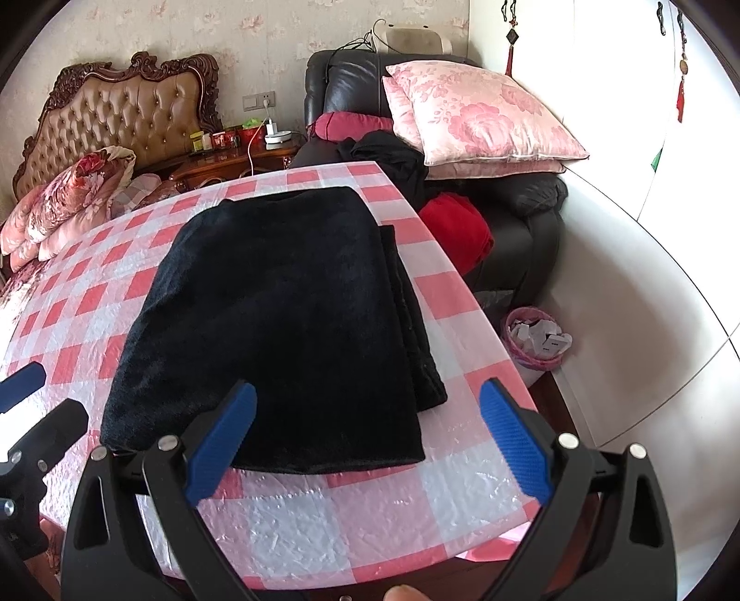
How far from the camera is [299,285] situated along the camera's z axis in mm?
205

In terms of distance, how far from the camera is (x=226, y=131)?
3.491 ft

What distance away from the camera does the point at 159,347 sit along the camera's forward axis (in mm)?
158

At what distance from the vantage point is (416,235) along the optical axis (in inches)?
13.37

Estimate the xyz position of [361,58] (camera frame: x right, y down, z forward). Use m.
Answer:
(-0.030, -0.998, 0.843)

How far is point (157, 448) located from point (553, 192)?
3.311 ft

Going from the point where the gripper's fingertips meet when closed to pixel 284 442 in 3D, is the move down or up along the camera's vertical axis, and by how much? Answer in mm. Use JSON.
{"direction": "down", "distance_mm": 36}

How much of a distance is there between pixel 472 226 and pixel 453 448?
1.990 feet

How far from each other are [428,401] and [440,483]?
5.7cm

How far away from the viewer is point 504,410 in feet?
0.299

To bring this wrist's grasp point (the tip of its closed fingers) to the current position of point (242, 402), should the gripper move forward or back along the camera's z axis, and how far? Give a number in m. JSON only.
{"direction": "back", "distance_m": 0.030}

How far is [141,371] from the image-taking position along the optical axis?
14.1cm

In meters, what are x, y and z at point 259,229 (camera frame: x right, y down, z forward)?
(-0.104, -0.071, 0.251)

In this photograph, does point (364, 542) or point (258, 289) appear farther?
point (258, 289)

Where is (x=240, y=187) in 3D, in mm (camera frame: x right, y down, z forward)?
(-238, -215, 458)

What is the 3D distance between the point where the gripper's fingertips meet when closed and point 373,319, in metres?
0.058

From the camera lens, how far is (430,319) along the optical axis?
248mm

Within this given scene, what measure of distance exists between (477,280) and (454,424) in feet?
2.254

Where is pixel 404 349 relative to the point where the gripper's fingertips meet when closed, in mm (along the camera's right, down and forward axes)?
(20, -9, 39)

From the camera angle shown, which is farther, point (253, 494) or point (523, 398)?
point (523, 398)

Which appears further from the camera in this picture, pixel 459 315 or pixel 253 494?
pixel 459 315

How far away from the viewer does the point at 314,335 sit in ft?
0.572

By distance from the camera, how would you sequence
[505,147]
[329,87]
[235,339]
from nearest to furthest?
[235,339], [505,147], [329,87]

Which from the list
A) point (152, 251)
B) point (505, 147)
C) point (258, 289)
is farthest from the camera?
point (505, 147)

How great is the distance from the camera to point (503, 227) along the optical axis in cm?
75.0

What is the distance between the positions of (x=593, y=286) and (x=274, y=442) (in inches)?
37.51

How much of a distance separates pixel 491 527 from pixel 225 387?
0.188 m
